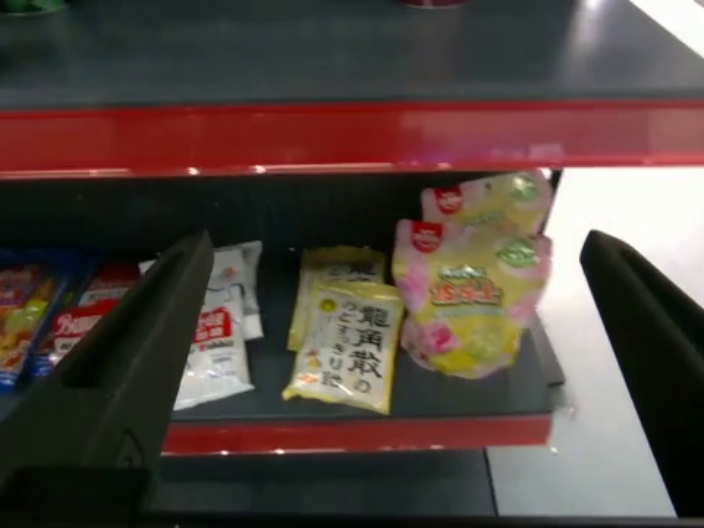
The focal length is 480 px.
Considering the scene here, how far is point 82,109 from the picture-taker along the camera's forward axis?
28.2 cm

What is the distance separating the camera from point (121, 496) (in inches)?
2.44

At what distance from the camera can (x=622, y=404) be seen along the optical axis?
1.133 m

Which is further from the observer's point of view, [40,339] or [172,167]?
[40,339]

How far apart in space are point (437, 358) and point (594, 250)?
50.6 cm

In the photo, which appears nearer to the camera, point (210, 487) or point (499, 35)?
point (499, 35)

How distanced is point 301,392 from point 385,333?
134 millimetres

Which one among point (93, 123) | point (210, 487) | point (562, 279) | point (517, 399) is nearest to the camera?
point (93, 123)

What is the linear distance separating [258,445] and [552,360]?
83.2 cm

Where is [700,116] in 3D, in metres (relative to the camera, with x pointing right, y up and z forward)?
(0.207, 0.087, 0.282)

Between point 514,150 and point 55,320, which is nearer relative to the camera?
point 514,150

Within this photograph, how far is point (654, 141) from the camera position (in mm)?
288

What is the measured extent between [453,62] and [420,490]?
818mm

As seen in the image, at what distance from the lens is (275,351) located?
65.3 cm

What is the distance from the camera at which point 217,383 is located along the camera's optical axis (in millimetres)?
608

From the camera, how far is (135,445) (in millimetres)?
84

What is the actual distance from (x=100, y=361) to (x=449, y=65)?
11.50 inches

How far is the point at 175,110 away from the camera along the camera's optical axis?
0.282 meters

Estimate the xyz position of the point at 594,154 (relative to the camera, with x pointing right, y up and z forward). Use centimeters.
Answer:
(14.9, 6.6, 29.1)

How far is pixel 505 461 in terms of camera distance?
104.4cm

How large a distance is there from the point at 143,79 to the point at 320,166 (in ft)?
0.418

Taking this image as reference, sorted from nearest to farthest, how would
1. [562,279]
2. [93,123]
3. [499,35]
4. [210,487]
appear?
[93,123]
[499,35]
[210,487]
[562,279]

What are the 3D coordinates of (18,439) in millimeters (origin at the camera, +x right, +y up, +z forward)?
(-48, -25, 70)
